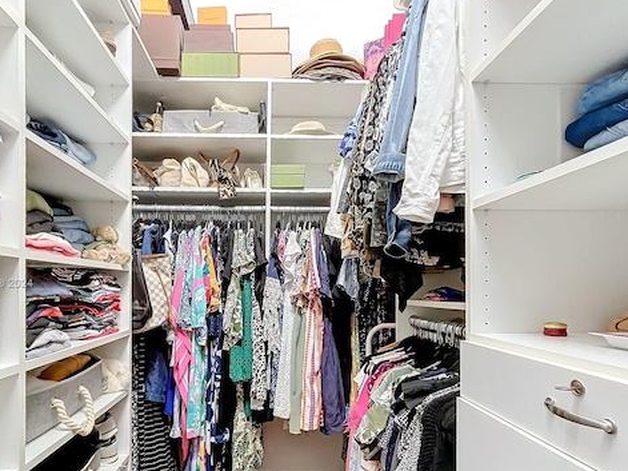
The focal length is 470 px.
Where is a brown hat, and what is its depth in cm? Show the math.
Pixel: (328, 58)
Edges: (292, 71), (359, 62)
Apparent size = √((359 − 292)² + (71 − 62)²) = 68 px
Real size ≈ 32.2 cm
Depth = focal length × real size ÷ apparent size = 470 × 32.2 ÷ 68 = 222.6 cm
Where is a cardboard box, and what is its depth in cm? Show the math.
Pixel: (163, 40)
Edges: (155, 15), (172, 74)
Apparent size = √((172 − 155)² + (74 − 15)²) = 61 px
Real size ≈ 28.5 cm
Depth = focal length × real size ÷ apparent size = 470 × 28.5 ÷ 61 = 219.6 cm
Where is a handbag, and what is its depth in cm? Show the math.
Pixel: (224, 174)
Edges: (220, 162), (230, 198)
Apparent size = √((230 − 220)² + (198 − 162)²) = 37 px
Real size ≈ 18.0 cm
Depth = focal length × real size ÷ apparent size = 470 × 18.0 ÷ 37 = 228.6 cm
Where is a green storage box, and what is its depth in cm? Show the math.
Pixel: (210, 64)
Edges: (182, 64), (238, 66)
Apparent size = √((238 − 182)² + (66 − 64)²) = 56 px
Real size ≈ 27.1 cm
Depth = focal length × real size ÷ apparent size = 470 × 27.1 ÷ 56 = 227.4 cm
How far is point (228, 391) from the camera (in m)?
2.223
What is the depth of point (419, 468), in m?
1.282
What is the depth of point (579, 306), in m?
1.172
